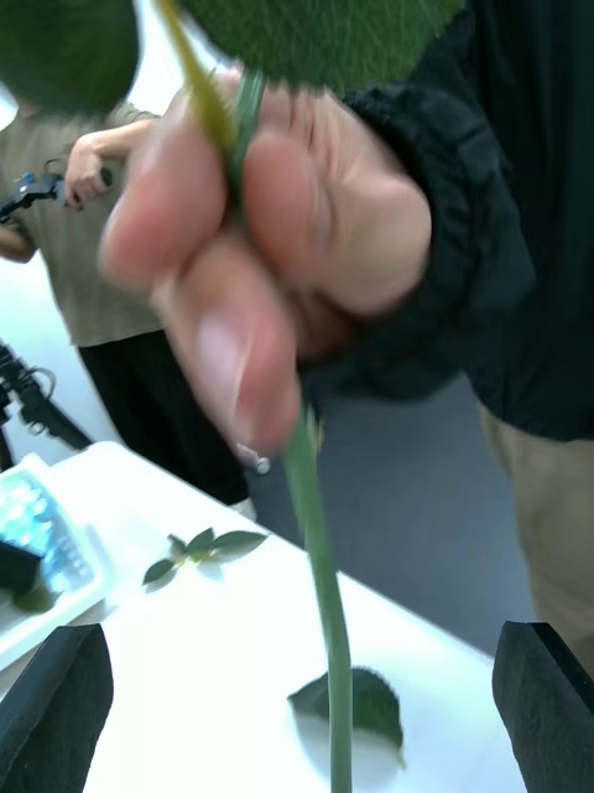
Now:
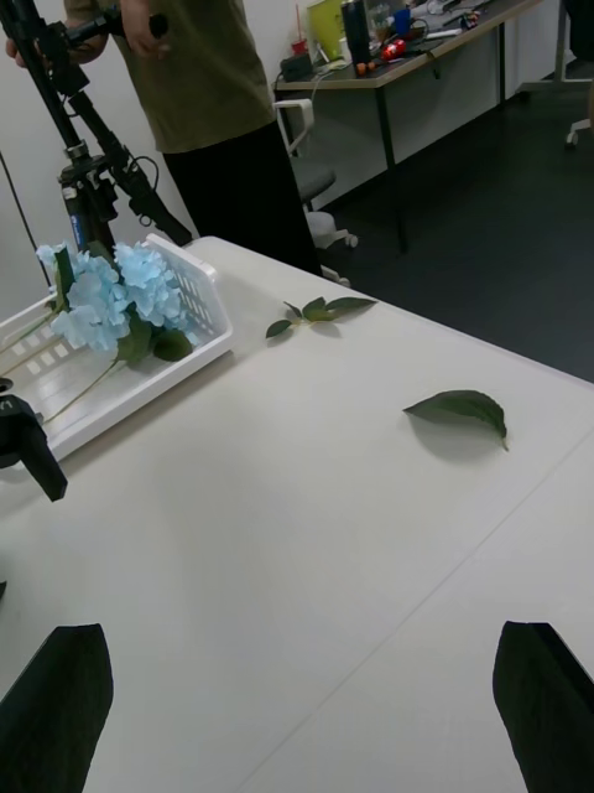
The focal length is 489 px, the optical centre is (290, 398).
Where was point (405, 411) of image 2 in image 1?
[289, 700]
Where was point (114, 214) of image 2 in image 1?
[5, 419]
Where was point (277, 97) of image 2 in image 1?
hidden
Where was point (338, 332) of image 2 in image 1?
[223, 574]
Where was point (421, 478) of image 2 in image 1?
out of view
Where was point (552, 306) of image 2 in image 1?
[462, 488]
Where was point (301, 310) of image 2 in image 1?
[187, 545]
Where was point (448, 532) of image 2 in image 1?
out of view
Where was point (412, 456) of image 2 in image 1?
[294, 776]
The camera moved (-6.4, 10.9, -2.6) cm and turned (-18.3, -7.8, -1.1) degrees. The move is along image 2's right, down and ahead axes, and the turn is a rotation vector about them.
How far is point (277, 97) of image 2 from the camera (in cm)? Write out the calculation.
In image 1: hidden, so can't triangulate
Estimated depth ≈ 232.4 cm
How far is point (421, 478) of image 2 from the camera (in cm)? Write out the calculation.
In image 1: out of view, so can't triangulate
Estimated depth ≈ 45.7 cm
